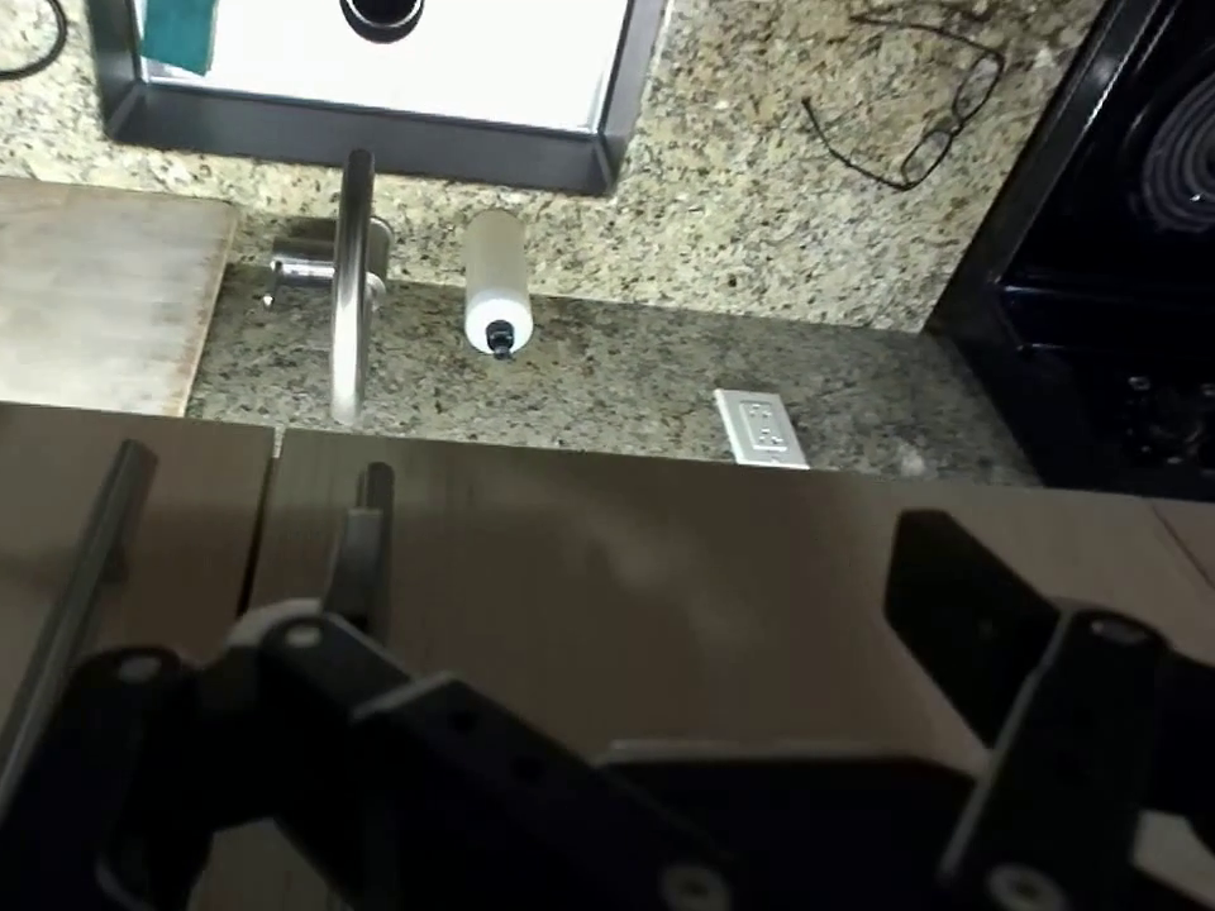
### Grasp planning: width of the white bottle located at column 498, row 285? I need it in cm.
6.0

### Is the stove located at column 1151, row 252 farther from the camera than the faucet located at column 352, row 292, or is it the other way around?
stove

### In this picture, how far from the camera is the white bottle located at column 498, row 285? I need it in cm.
87.0

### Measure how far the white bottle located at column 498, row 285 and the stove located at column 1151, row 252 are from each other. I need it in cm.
68.2

